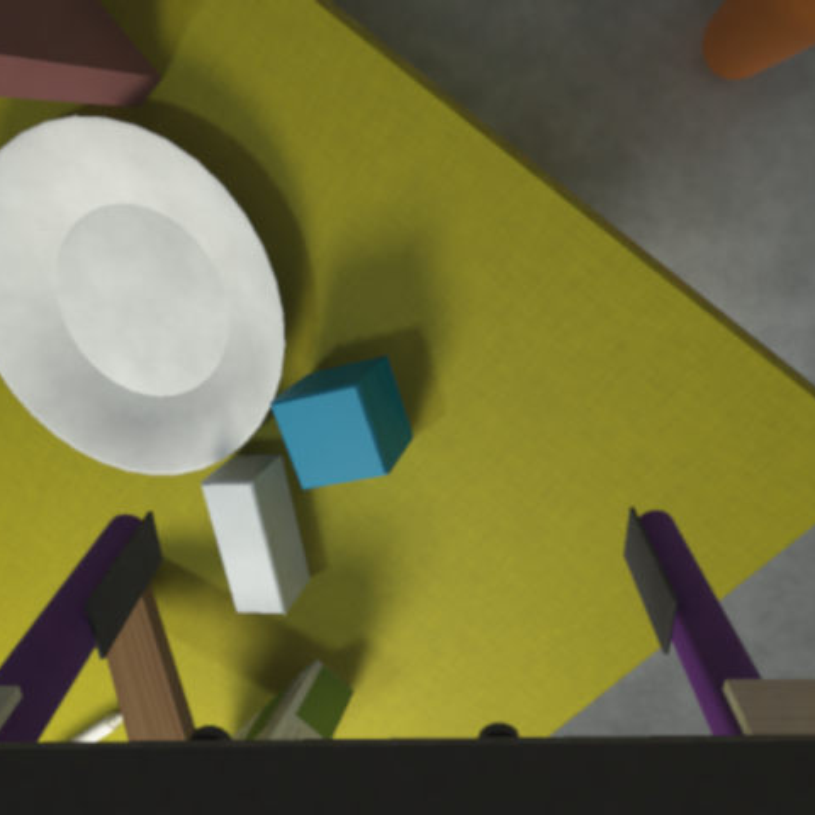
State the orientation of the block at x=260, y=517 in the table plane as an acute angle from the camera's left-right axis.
81 deg.

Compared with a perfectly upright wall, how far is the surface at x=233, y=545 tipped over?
90 deg.

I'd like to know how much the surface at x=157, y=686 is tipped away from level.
35 deg.

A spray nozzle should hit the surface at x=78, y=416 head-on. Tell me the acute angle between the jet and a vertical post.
28 deg.

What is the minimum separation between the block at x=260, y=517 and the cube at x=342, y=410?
3.2 cm.

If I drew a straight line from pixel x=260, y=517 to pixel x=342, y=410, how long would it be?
8.6 cm.

